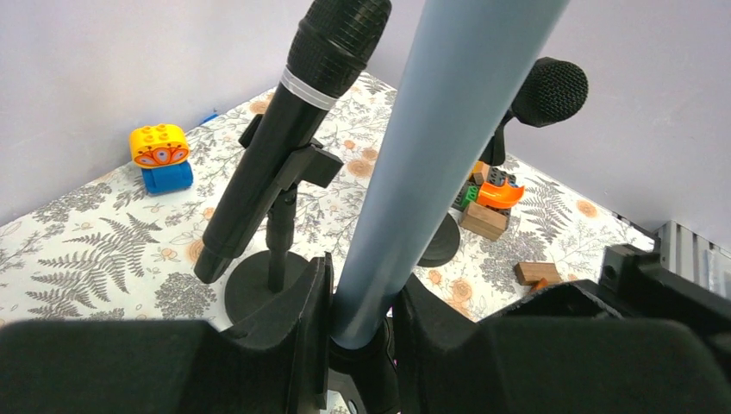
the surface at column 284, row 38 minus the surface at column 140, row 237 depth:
0.20 m.
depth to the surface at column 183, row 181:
0.48 m.
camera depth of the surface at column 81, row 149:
0.44 m.
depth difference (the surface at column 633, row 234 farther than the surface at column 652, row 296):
0.50 m.
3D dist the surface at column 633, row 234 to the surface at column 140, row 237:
0.76 m.
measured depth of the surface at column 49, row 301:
0.37 m.
